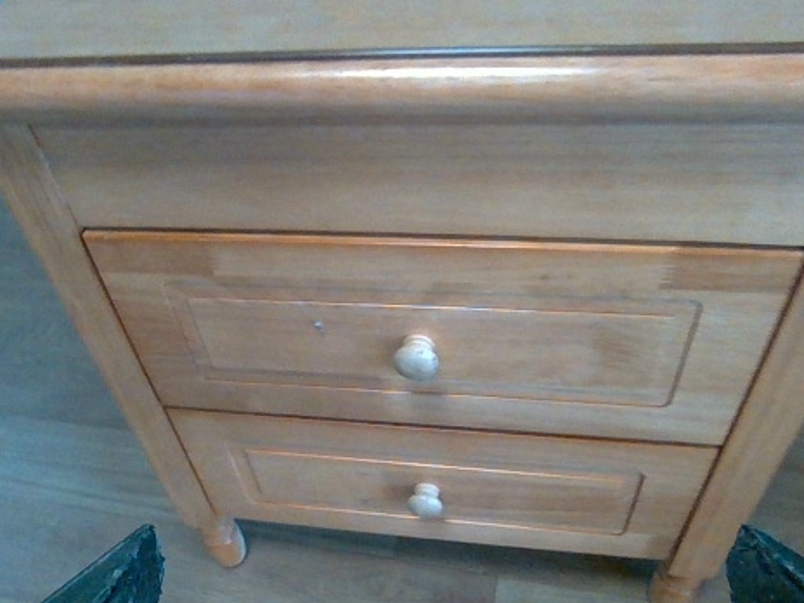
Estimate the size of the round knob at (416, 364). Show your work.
Actual span ≈ 2.5 cm
Edge pixels: (416, 335), (416, 380)
Span in the image = 380 − 335 = 45 px
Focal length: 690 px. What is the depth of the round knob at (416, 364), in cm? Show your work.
Distance from the camera = focal length × actual span ÷ span in the image = 690 × 2.5 ÷ 45 = 38.3 cm
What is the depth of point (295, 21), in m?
0.31
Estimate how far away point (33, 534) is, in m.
0.74
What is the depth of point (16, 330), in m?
0.99
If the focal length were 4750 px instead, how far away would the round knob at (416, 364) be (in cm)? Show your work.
Distance from the camera = focal length × actual span ÷ span in the image = 4750 × 2.5 ÷ 45 = 263.9 cm
